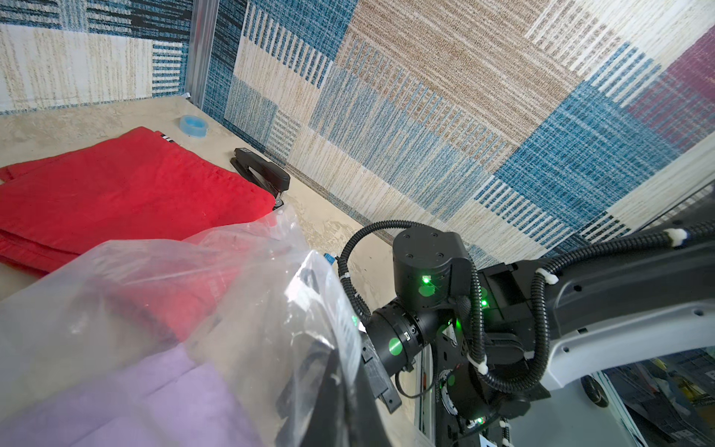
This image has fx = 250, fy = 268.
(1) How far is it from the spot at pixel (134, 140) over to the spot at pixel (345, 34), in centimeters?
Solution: The actual distance between the spot at pixel (134, 140) and the spot at pixel (345, 34) is close to 41.9 cm.
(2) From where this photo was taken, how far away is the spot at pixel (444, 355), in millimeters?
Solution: From the viewpoint of this photo, the spot at pixel (444, 355) is 441 mm away.
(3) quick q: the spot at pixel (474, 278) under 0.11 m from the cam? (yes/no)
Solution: No.
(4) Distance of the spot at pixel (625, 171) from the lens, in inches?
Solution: The camera sees the spot at pixel (625, 171) at a depth of 18.1 in.
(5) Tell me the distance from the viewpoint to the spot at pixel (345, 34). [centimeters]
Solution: The camera is separated from the spot at pixel (345, 34) by 50.6 cm.
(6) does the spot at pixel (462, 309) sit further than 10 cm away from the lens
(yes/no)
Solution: Yes.
